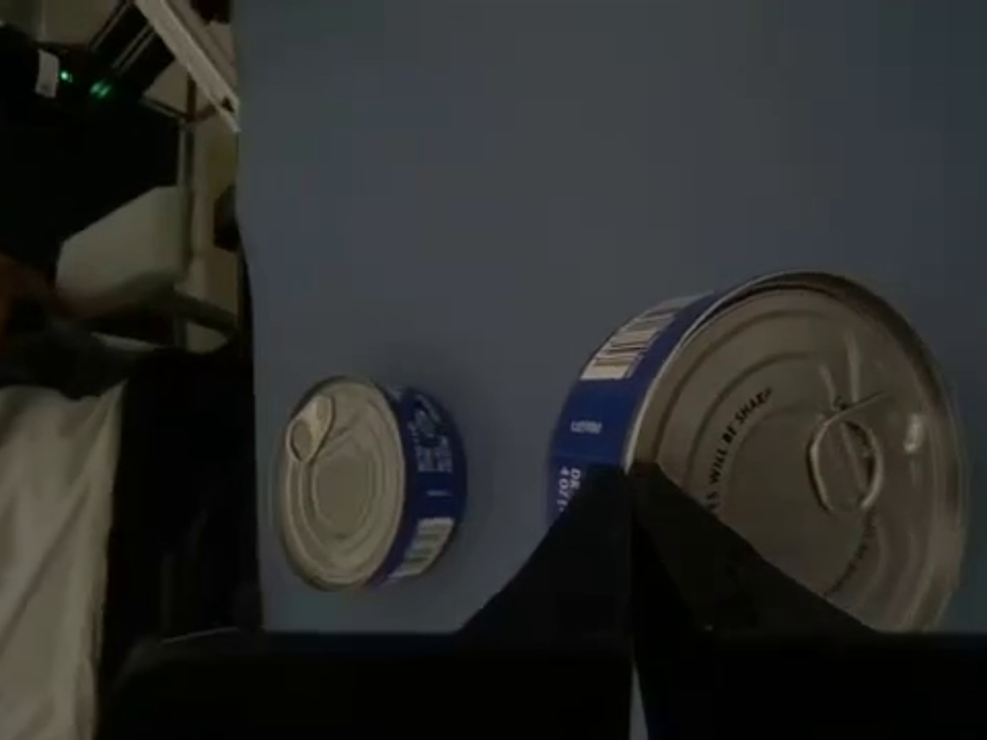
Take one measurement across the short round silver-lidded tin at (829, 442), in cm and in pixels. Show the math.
Physical size ≈ 8.1 cm
Endpoints: (594, 355), (968, 494)
Apparent size = √((968 - 594)² + (494 - 355)²) = 399 px
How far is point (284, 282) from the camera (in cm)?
36.2
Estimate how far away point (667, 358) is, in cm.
11.2
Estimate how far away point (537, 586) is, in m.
0.064
